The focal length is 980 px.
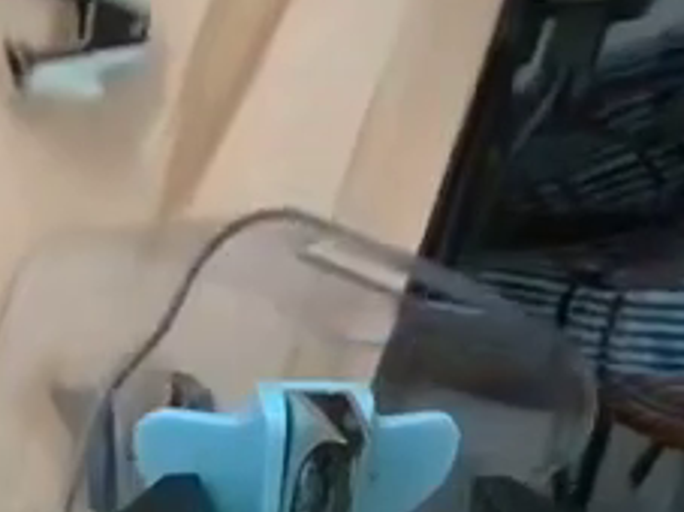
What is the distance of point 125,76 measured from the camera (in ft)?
1.035

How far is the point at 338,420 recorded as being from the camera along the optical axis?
0.325ft

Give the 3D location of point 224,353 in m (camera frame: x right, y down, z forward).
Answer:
(-0.043, 0.036, 0.352)

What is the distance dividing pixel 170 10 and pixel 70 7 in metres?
0.037

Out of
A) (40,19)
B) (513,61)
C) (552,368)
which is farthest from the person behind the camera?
(513,61)

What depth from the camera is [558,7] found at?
1.392ft

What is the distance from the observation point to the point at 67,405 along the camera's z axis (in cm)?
31.0

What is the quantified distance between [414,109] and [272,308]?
0.104 meters

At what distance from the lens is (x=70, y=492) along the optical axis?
12.26 inches

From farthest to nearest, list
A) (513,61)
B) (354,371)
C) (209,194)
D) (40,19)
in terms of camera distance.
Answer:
1. (513,61)
2. (354,371)
3. (209,194)
4. (40,19)

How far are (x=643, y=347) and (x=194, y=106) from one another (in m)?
0.531

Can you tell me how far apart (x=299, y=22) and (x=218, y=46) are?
0.037m

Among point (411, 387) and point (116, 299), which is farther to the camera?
point (411, 387)

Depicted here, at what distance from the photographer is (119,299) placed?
0.321 m

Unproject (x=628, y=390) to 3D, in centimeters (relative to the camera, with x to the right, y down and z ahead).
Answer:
(22.7, 10.9, 79.9)

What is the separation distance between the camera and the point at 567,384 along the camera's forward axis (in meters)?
0.320

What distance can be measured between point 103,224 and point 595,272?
1.801 ft

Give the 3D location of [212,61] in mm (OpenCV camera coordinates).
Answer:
(-45, -66, 339)

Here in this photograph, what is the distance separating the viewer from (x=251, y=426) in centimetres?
10.0

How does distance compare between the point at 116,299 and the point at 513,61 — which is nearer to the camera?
the point at 116,299

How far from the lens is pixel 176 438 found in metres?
0.102

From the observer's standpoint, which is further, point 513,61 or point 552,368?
point 513,61
